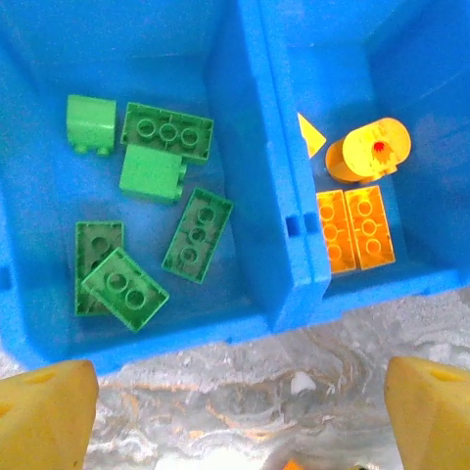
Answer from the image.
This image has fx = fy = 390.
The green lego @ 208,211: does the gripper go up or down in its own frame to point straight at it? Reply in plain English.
For pointing at the green lego @ 208,211, the required vertical shift in the gripper's own frame is down.
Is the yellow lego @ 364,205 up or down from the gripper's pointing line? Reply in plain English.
In the gripper frame, pointing straight at the yellow lego @ 364,205 requires the gripper to move down.
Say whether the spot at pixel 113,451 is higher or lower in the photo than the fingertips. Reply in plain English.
In the photo, the spot at pixel 113,451 appears lower than the fingertips.
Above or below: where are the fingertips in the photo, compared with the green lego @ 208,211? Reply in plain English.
In the photo, the fingertips are below the green lego @ 208,211.
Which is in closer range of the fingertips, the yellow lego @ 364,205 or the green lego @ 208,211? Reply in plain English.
Out of the yellow lego @ 364,205 and the green lego @ 208,211, the TCP is closer to the green lego.
